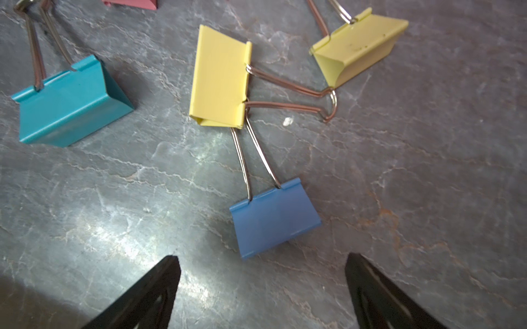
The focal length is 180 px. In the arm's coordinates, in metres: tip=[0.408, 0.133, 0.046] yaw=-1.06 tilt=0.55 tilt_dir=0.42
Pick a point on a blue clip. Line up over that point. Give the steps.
Blue clip: at (275, 218)
Going straight down, the gripper lands at: (260, 258)
Error right in the image ≈ 0.010 m
Error up in the image ≈ 0.020 m
Image right, in the arm's axes = (cos(yaw), sin(yaw)) = (cos(-1.06), sin(-1.06)) = (0.489, -0.872)
Image up, in the arm's axes = (-sin(yaw), cos(yaw)) = (0.872, 0.489)
Move = error right × image right + error up × image up = 0.010 × (0.489, -0.872) + 0.020 × (0.872, 0.489) = (0.022, 0.001) m
New position = tip + move = (0.408, 0.133) + (0.022, 0.001) = (0.430, 0.134) m
Distance to move = √(0.022² + 0.001²) = 0.022 m
Lined up before moving (within 0.02 m)? 0.022 ≥ 0.02, so no
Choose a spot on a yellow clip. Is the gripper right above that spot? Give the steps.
Yellow clip: at (219, 77)
Going straight down, the gripper lands at: (260, 258)
Error right in the image ≈ -0.026 m
Error up in the image ≈ 0.101 m
Image right, in the arm's axes = (cos(yaw), sin(yaw)) = (cos(-1.06), sin(-1.06)) = (0.489, -0.872)
Image up, in the arm's axes = (-sin(yaw), cos(yaw)) = (0.872, 0.489)
Move = error right × image right + error up × image up = -0.026 × (0.489, -0.872) + 0.101 × (0.872, 0.489) = (0.075, 0.072) m
New position = tip + move = (0.408, 0.133) + (0.075, 0.072) = (0.483, 0.205) m
Distance to move = √(0.075² + 0.072²) = 0.104 m
Lined up (within 0.02 m)? 0.104 ≥ 0.02, so no
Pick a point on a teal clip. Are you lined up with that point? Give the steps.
Teal clip: at (70, 105)
Going straight down, the gripper lands at: (260, 258)
Error right in the image ≈ -0.110 m
Error up in the image ≈ 0.080 m
Image right, in the arm's axes = (cos(yaw), sin(yaw)) = (cos(-1.06), sin(-1.06)) = (0.489, -0.872)
Image up, in the arm's axes = (-sin(yaw), cos(yaw)) = (0.872, 0.489)
Move = error right × image right + error up × image up = -0.110 × (0.489, -0.872) + 0.080 × (0.872, 0.489) = (0.016, 0.135) m
New position = tip + move = (0.408, 0.133) + (0.016, 0.135) = (0.424, 0.268) m
Distance to move = √(0.016² + 0.135²) = 0.136 m
Lined up (within 0.02 m)? 0.136 ≥ 0.02, so no
